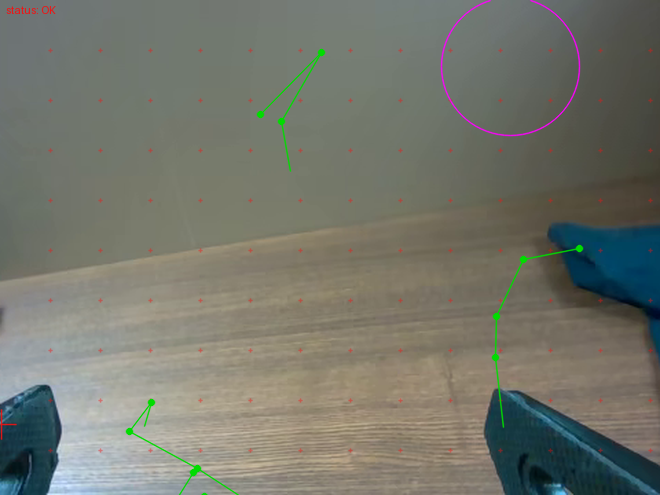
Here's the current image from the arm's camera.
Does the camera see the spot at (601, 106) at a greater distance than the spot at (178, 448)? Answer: yes
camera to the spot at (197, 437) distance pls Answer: 328 millimeters
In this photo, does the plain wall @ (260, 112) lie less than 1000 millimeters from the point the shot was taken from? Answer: yes
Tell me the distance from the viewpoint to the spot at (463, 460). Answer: 286 millimeters
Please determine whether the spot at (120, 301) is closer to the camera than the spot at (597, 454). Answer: no
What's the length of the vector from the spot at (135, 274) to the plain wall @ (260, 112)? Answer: 282 millimeters
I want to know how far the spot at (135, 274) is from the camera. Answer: 599 millimeters
